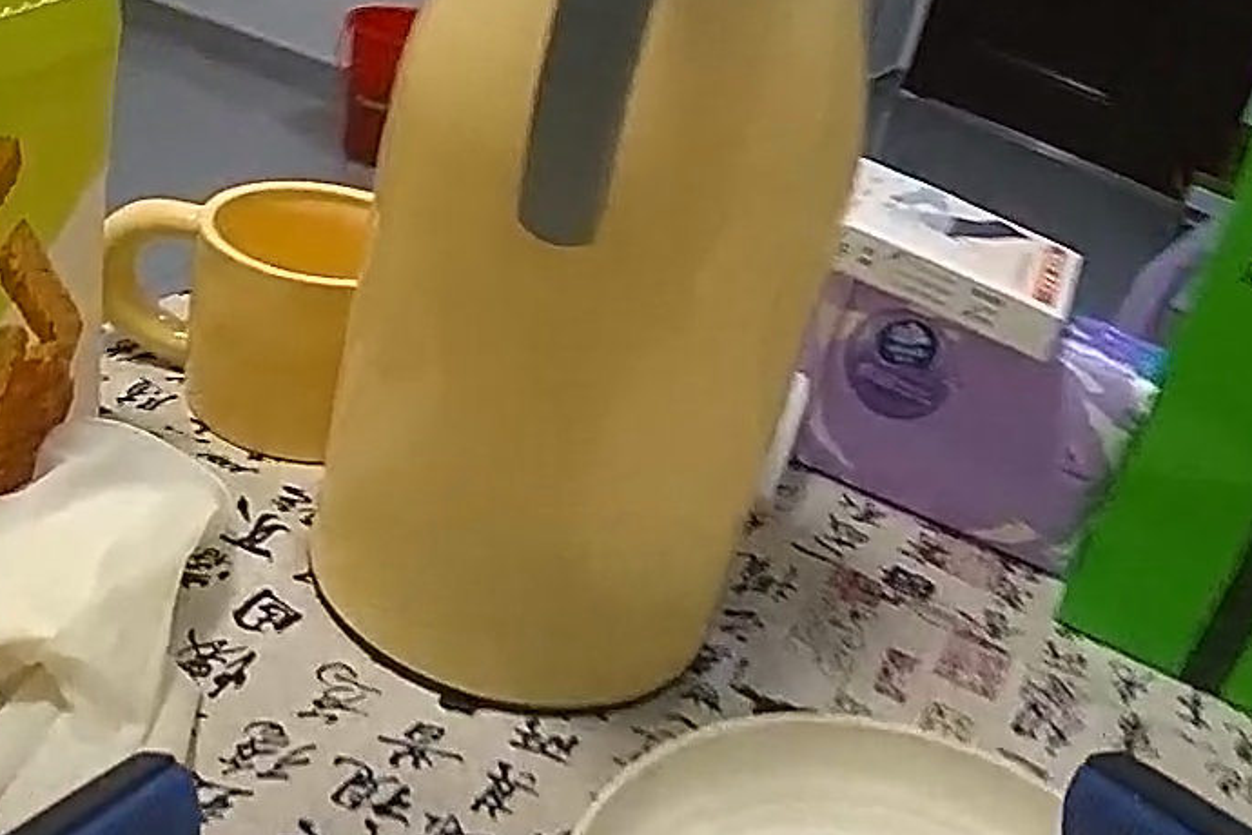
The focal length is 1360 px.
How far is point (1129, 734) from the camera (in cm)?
47.6
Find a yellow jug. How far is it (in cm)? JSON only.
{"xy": [597, 242], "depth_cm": 34.5}
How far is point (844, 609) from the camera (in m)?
0.51
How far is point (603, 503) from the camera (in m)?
0.39
